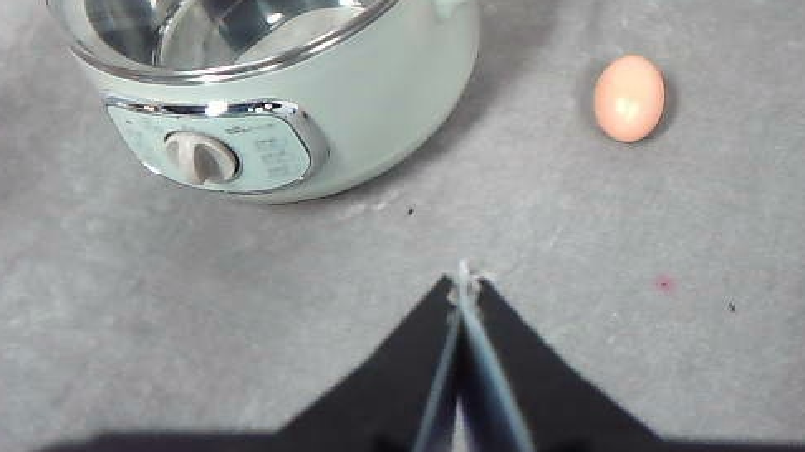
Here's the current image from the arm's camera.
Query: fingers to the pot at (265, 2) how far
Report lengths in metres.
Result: 0.447 metres
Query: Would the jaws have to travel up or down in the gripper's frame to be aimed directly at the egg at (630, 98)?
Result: down
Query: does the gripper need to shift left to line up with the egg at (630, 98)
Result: no
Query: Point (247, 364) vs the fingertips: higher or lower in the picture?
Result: lower
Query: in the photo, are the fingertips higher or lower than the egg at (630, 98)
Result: lower
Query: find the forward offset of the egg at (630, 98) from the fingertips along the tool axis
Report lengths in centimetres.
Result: 31.3 centimetres
